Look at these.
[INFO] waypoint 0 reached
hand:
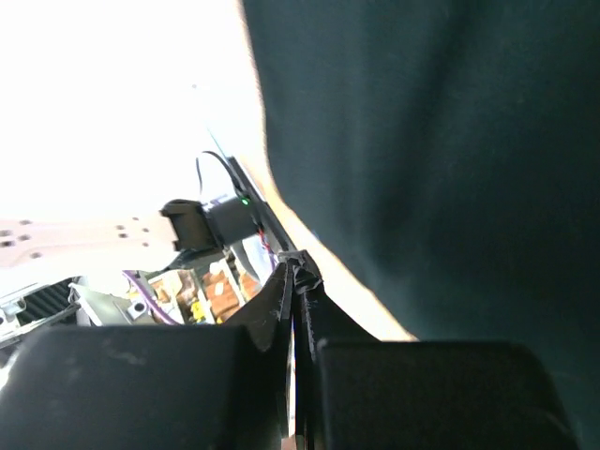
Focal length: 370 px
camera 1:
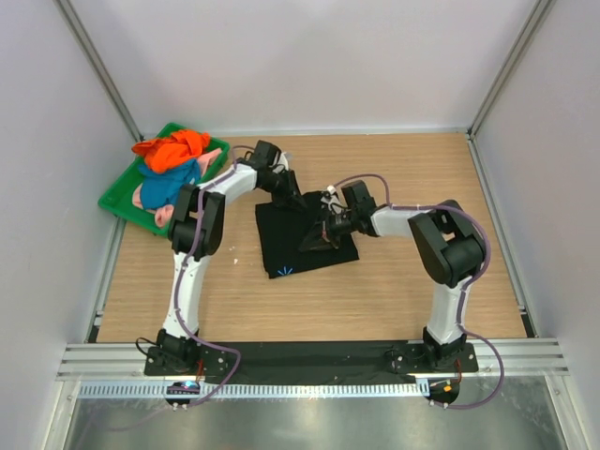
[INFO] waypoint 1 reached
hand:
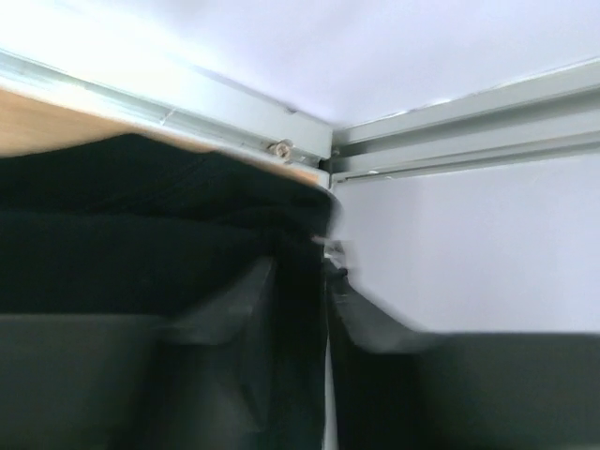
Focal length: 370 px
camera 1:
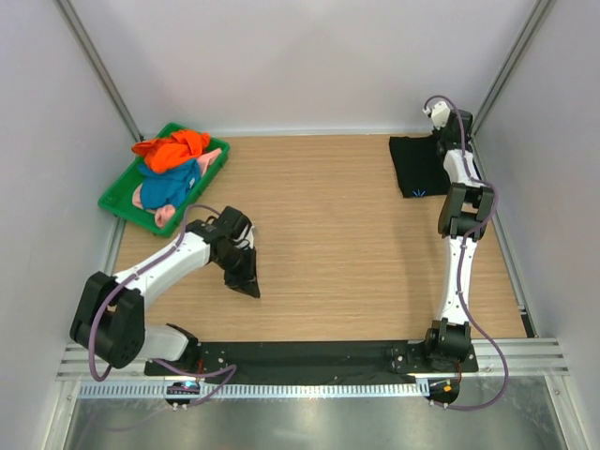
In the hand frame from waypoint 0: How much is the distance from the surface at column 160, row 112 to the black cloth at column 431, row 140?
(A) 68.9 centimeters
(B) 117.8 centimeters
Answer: (A)
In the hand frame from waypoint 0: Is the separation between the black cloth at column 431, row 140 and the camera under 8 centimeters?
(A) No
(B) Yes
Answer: (A)
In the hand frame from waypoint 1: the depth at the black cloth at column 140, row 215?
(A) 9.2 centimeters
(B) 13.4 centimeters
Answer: (B)
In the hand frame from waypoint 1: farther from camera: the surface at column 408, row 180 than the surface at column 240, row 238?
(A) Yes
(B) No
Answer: (A)
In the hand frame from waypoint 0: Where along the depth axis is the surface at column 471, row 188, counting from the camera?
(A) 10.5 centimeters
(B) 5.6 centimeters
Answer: (A)
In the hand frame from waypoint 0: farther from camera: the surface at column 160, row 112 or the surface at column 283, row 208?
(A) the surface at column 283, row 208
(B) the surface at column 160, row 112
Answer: (B)
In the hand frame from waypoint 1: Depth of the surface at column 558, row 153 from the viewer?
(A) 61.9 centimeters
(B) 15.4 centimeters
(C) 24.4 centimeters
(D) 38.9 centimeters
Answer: (B)
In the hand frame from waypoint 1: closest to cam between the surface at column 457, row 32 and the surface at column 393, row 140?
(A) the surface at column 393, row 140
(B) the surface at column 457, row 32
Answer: (B)
